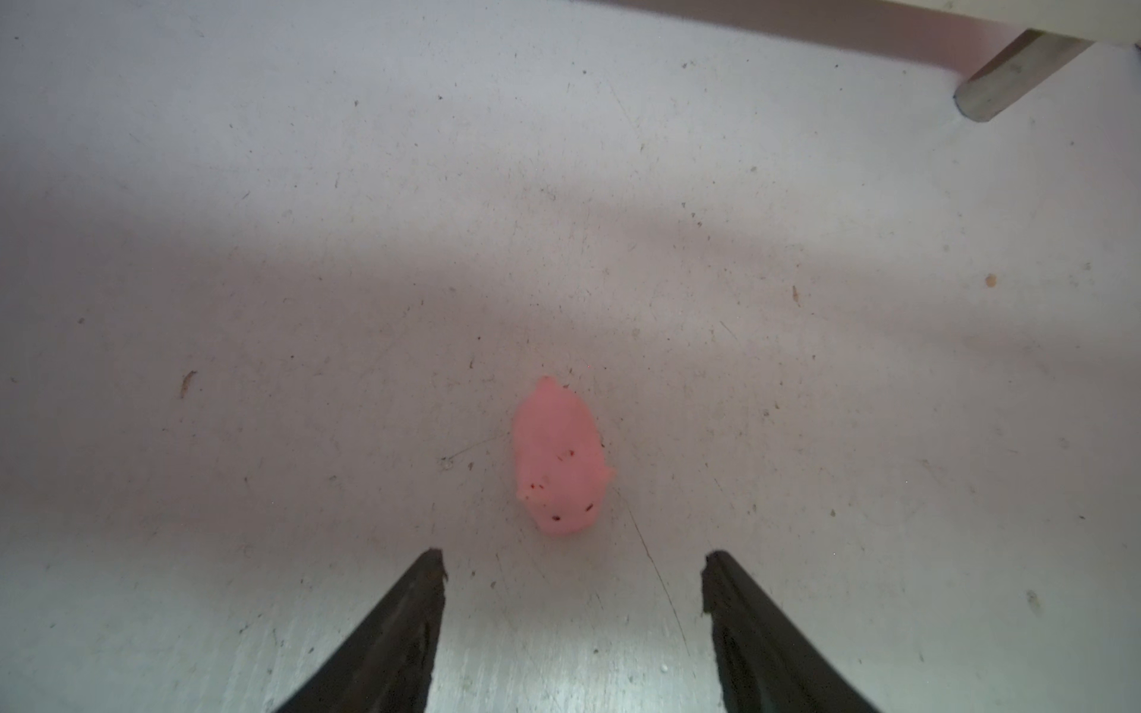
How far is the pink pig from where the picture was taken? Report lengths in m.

0.128 m

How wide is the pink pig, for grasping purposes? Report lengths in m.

0.030 m

